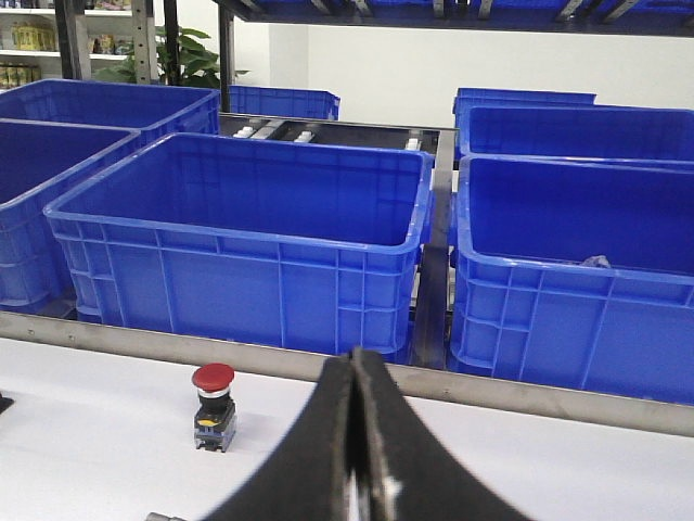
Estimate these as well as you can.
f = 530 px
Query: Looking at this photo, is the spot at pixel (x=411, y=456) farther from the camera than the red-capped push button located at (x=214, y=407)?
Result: no
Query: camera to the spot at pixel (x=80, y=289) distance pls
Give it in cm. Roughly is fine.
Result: 65 cm
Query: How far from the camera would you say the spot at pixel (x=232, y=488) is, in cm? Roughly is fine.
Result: 47 cm
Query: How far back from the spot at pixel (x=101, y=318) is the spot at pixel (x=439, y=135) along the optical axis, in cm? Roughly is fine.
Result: 76 cm
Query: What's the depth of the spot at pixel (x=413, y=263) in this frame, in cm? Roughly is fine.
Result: 56 cm
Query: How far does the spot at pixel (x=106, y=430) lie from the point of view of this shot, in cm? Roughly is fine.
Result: 53 cm
